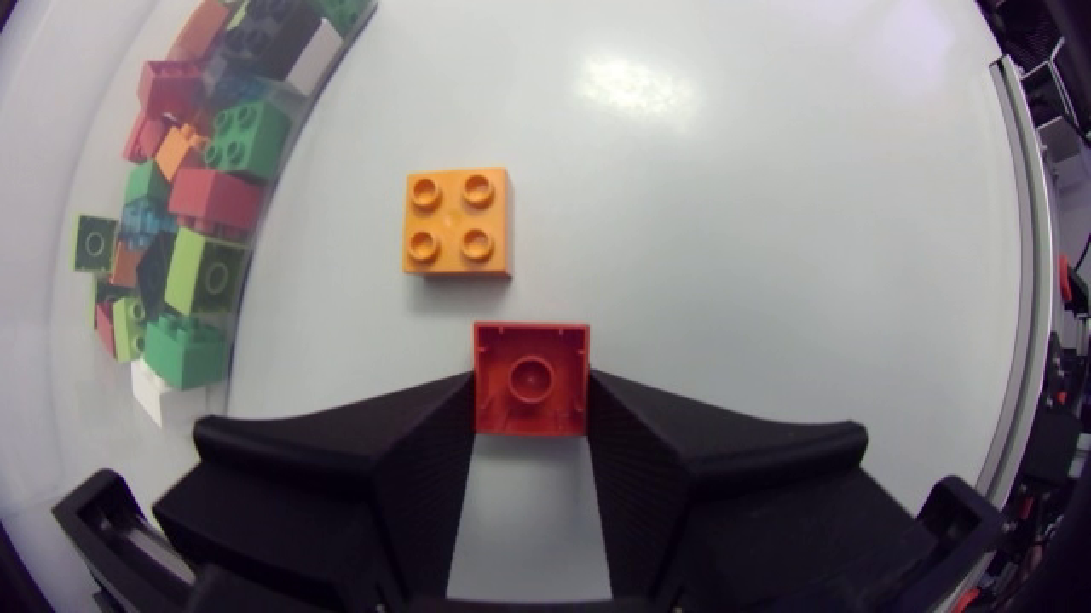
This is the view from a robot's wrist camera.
Input: How far should the jaws open to grab the orange brick at (459, 222), in inches?
Output: 1.3 inches.
Input: How far is the orange brick at (459, 222) from me, looking through this camera, in inches?
Output: 4.4 inches.
Input: Report the depth value at the red brick at (531, 378). Answer in inches.
Output: 4.2 inches.
